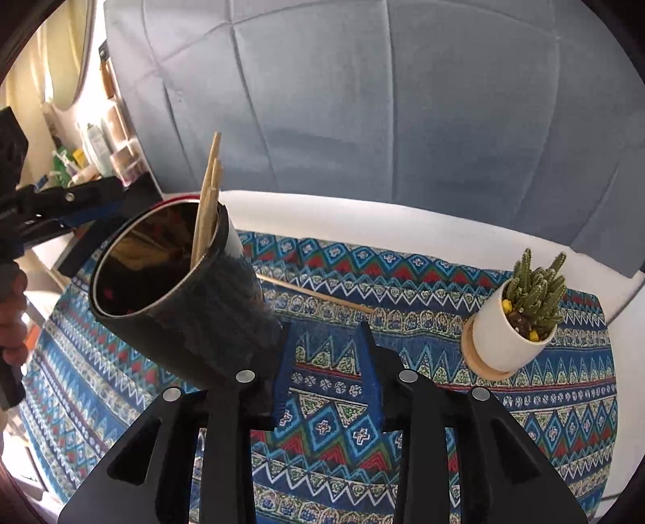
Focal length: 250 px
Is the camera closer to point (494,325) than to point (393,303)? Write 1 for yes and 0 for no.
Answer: 1
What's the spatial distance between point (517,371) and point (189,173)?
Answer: 654 mm
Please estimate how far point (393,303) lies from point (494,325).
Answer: 117 mm
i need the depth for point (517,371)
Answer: 186 mm
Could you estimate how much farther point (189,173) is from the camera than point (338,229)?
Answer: 91 mm
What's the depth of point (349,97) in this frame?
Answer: 257 mm
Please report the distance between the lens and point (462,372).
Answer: 201 mm
